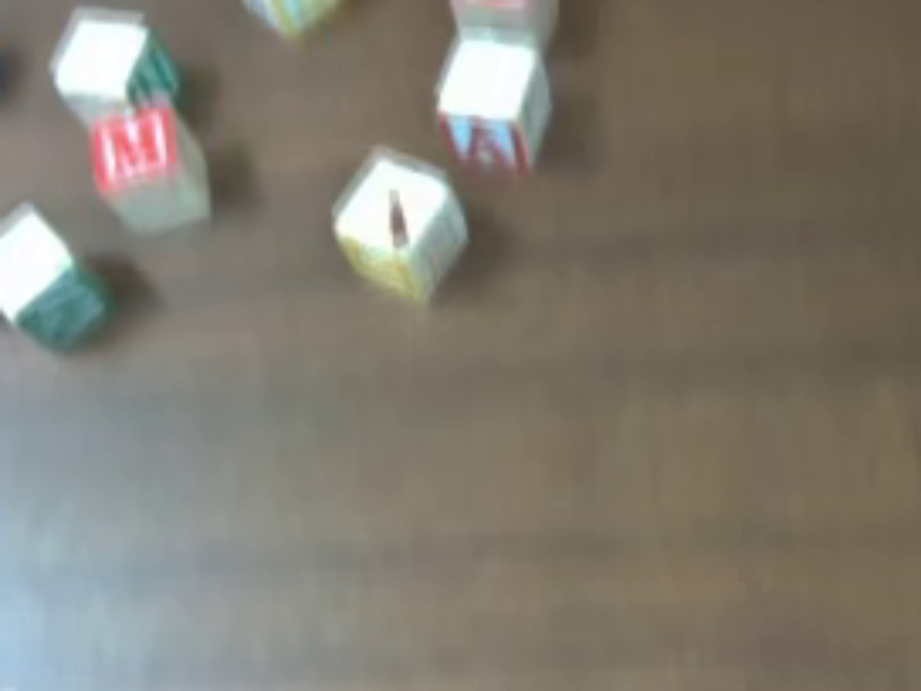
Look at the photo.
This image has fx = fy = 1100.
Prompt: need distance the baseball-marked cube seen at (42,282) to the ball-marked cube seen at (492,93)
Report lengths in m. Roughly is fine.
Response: 0.17

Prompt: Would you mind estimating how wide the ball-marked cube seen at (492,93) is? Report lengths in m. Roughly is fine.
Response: 0.04

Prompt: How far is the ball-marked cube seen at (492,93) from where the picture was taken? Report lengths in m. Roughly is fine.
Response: 0.37

